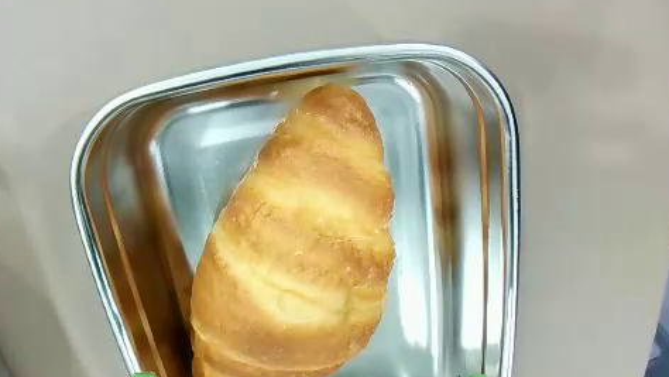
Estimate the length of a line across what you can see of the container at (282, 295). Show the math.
Real span ≈ 12.8 cm
Edges: (112, 324), (516, 257)
Span in pixels = √((516 - 112)² + (324 - 257)²) = 410 px
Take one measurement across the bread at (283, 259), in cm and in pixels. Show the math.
Real span ≈ 6.2 cm
Edges: (211, 233), (384, 297)
Span in pixels = √((384 - 211)² + (297 - 233)²) = 184 px
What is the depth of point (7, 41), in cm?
16.3
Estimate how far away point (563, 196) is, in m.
0.201
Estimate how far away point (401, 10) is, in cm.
16.9
